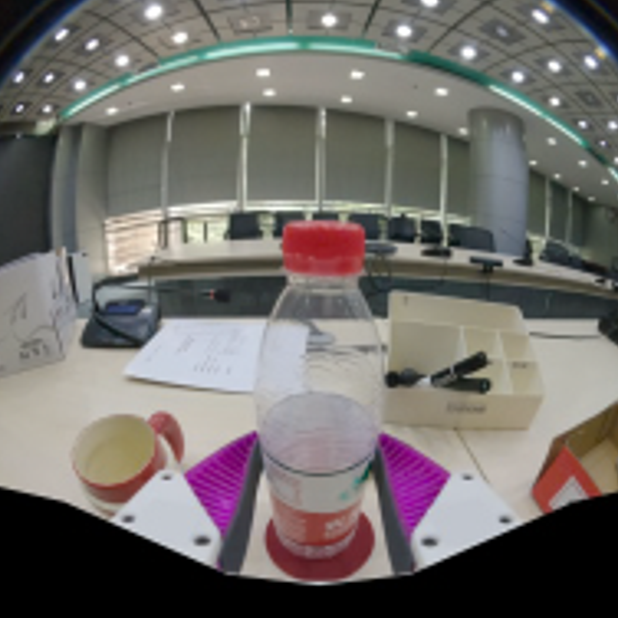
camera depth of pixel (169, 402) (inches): 13.6
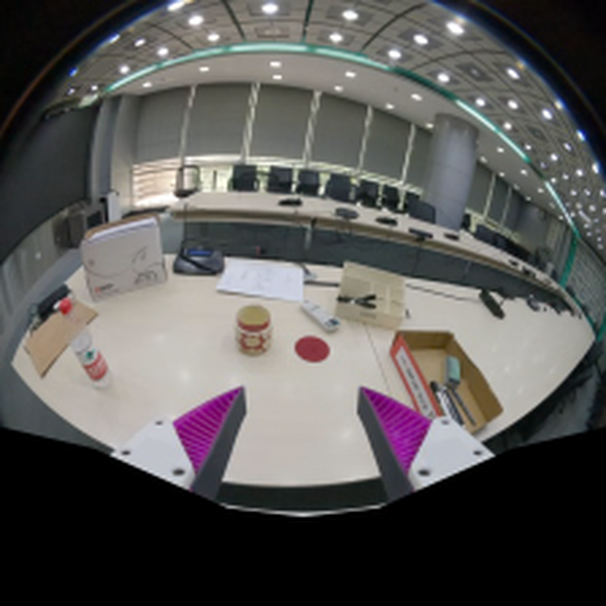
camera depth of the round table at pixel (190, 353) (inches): 20.5
